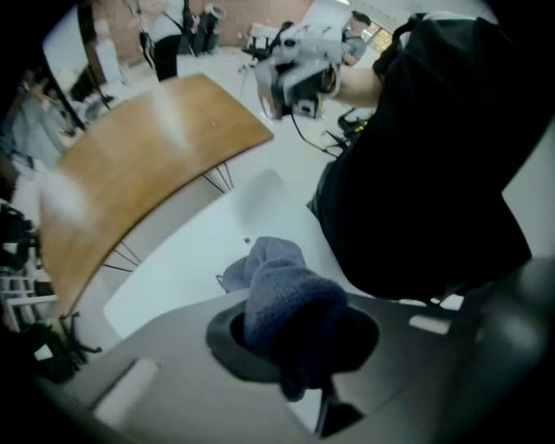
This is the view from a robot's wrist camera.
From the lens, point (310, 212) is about 380 millimeters away.
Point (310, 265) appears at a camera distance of 326 millimeters.
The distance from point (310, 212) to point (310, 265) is 152 millimeters.
